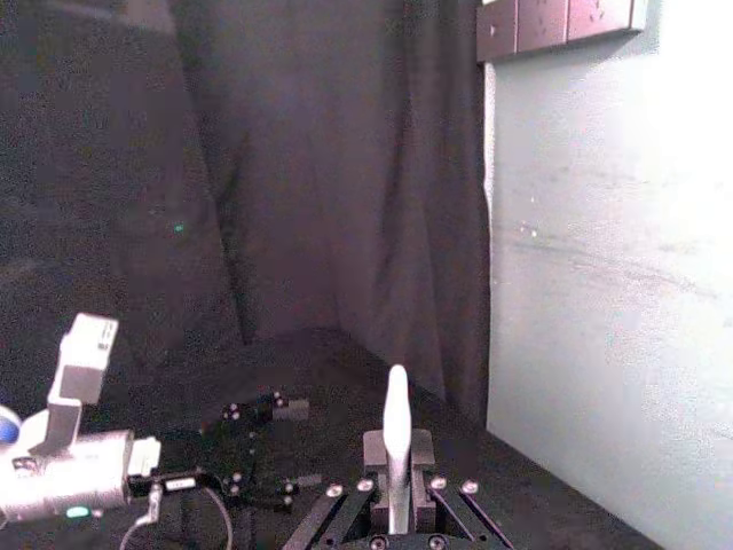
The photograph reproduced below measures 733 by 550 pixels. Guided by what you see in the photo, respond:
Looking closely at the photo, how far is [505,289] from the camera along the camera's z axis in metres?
0.900

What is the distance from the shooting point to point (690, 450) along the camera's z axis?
0.663 meters

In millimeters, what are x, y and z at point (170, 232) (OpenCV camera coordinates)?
(-324, -73, 744)

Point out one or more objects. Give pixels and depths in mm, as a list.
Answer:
- spoon handle [396,442]: 146 mm

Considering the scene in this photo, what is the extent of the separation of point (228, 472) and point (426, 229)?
630mm

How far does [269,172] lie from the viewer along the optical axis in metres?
0.786

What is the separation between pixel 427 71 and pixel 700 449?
2.419 feet

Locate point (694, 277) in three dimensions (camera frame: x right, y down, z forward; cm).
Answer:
(44.7, 0.2, 60.8)

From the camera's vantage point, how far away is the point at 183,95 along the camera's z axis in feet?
2.273

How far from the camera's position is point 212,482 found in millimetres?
374

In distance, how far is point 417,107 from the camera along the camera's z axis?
0.820 metres

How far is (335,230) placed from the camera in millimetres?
863

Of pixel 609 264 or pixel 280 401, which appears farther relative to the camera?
pixel 609 264

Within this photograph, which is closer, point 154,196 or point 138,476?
point 138,476

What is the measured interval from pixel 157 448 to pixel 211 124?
0.526 m

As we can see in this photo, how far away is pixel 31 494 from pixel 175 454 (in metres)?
0.099

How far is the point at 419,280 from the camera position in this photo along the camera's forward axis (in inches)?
36.40

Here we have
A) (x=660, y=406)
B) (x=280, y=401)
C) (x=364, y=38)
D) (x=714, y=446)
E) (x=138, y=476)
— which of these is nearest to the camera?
(x=138, y=476)
